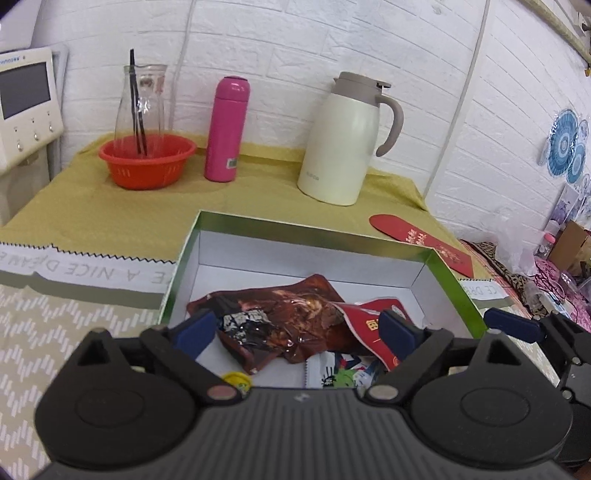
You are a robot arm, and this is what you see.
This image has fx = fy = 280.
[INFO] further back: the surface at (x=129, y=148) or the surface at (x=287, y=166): surface at (x=287, y=166)
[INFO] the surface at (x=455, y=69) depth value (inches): 20.1
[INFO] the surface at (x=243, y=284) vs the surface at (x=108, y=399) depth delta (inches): 9.4
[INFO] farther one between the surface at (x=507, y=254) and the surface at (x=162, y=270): surface at (x=507, y=254)
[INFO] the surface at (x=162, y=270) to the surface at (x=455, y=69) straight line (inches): 29.6
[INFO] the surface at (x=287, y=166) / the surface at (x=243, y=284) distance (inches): 14.4
